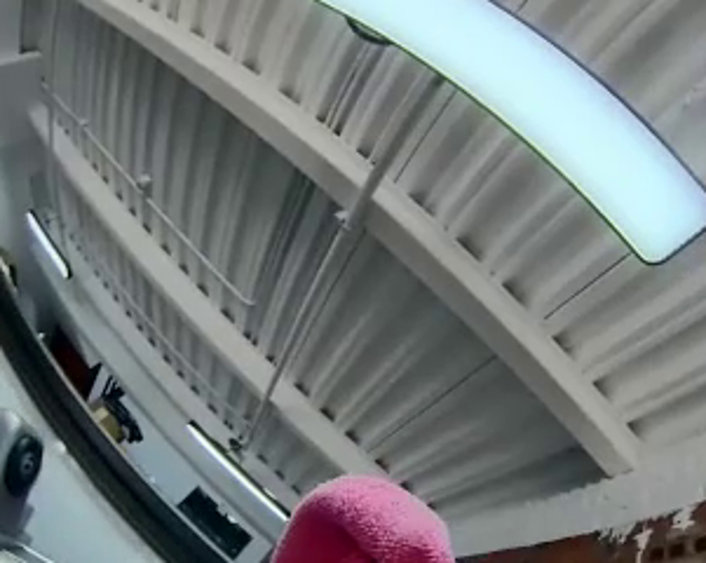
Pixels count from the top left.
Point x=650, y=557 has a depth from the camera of 0.5 m.
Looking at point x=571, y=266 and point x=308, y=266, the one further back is point x=308, y=266.
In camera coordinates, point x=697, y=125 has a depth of 0.7 m.
